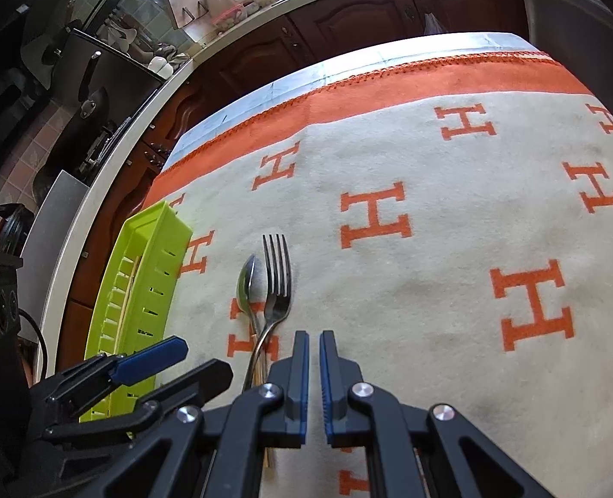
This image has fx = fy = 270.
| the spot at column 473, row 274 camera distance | 0.12 m. |
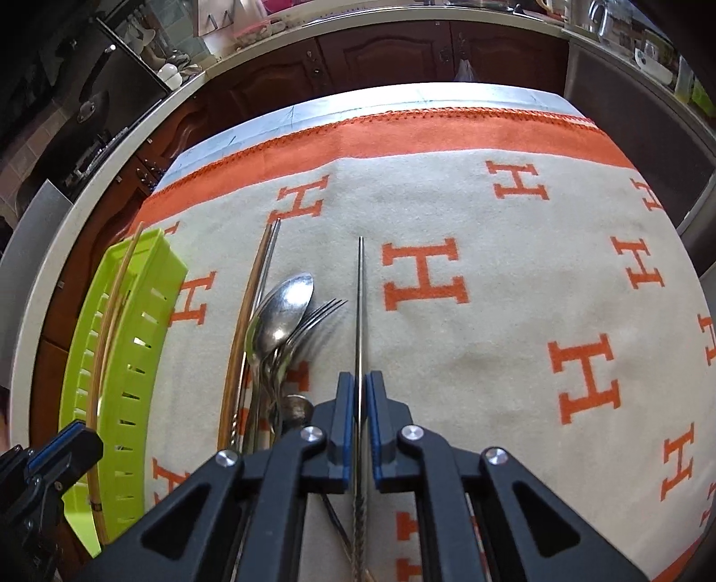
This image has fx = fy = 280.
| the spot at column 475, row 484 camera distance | 0.06 m. |
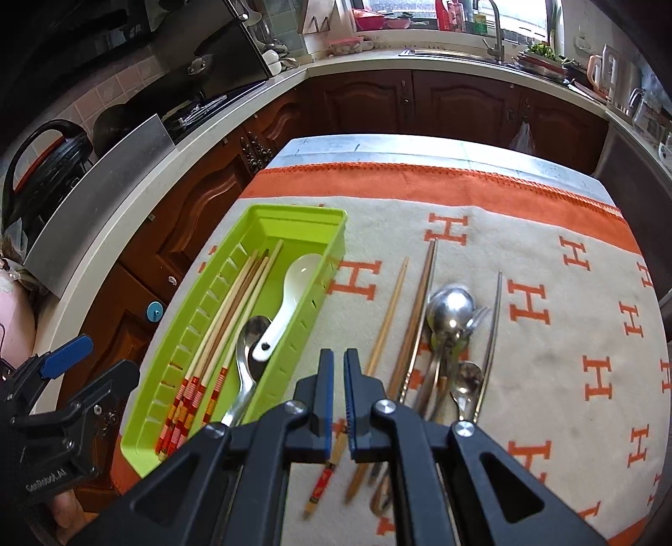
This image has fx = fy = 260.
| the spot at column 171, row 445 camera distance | 0.17 m. |
